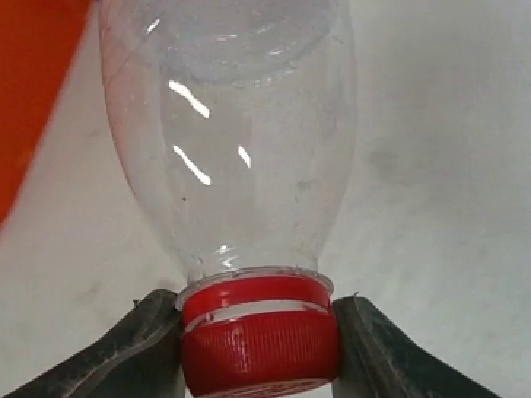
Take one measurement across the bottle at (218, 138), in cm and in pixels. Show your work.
True size ≈ 5.3 cm
Edge pixels: (115, 142), (354, 135)
Size in the image = √((354 - 115)² + (142 - 135)²) = 239 px
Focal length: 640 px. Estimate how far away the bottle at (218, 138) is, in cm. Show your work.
Distance from the camera = focal length · true size / size in the image = 640 · 5.3 / 239 = 14.2 cm
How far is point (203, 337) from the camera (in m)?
0.120
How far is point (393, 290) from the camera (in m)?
0.277
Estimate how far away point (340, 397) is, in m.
0.126
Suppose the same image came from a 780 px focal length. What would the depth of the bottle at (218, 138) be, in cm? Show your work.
Distance from the camera = focal length · true size / size in the image = 780 · 5.3 / 239 = 17.3 cm
